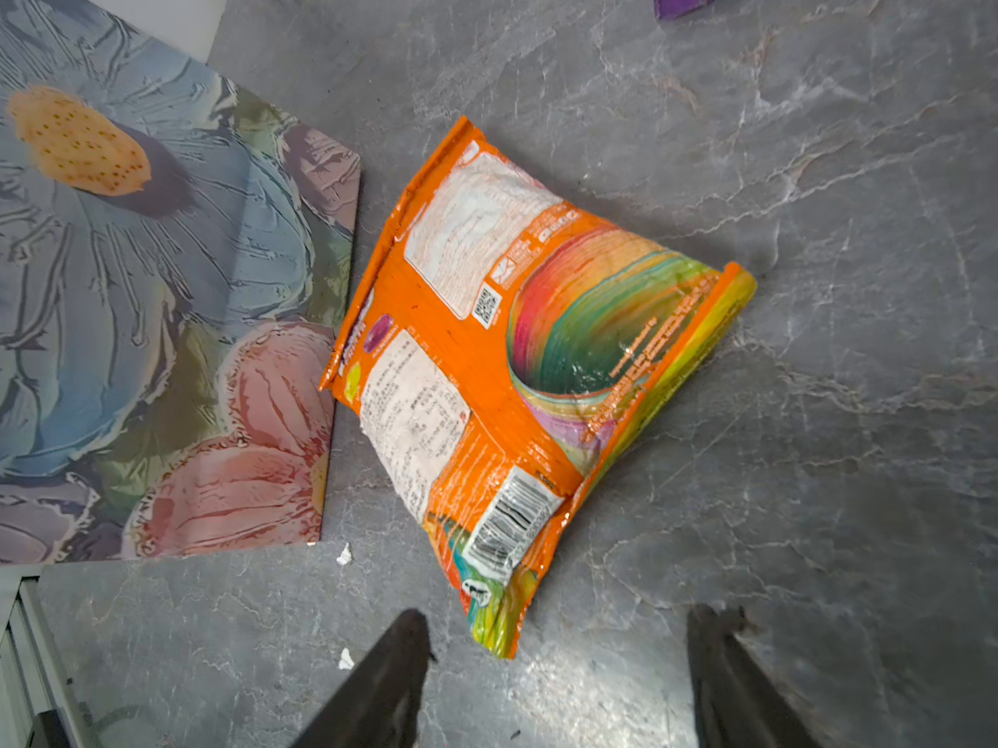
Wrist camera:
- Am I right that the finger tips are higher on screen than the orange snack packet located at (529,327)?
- no
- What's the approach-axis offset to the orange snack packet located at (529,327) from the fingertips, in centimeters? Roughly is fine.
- 7 centimeters
